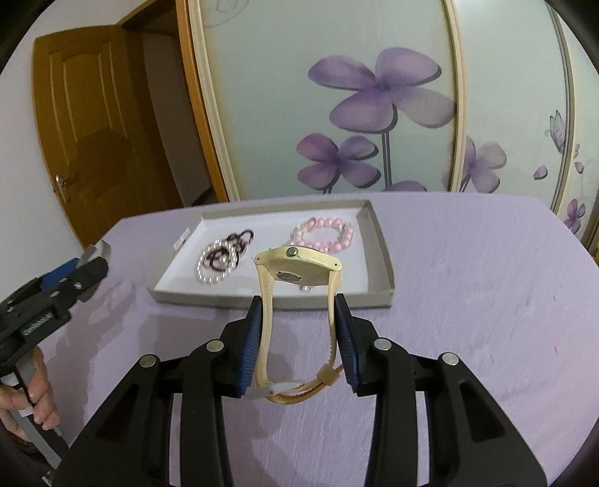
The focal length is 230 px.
Is the spot at x=471, y=146 or is the watch @ x=298, y=275 the farther one from the camera?
[1] the watch @ x=298, y=275 [2] the spot at x=471, y=146
=> [2]
Is the purple table @ x=467, y=292 or is the spot at x=219, y=271 the farther one from the camera?
[1] the spot at x=219, y=271 [2] the purple table @ x=467, y=292
=> [1]
Is the spot at x=398, y=323 or is the spot at x=354, y=68 the farther one from the camera?
[1] the spot at x=354, y=68 [2] the spot at x=398, y=323
=> [1]
Is the spot at x=371, y=93 or is the spot at x=391, y=310 the farther one from the camera?
[1] the spot at x=391, y=310 [2] the spot at x=371, y=93
=> [2]
the depth at the spot at x=337, y=73?
[1] 30.8 centimeters [2] 17.6 centimeters [3] 54.0 centimeters
=> [3]
Calculate the distance from the purple table @ x=467, y=292 to the watch @ x=298, y=275.
[1] 35.8 centimeters [2] 21.5 centimeters
=> [2]
